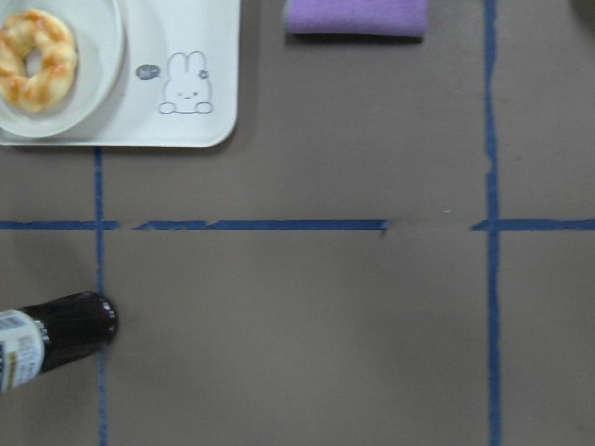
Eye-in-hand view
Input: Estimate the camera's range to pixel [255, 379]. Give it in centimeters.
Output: 43.3 cm
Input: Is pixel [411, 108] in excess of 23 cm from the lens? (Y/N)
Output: Y
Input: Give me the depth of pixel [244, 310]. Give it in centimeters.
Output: 43.4 cm
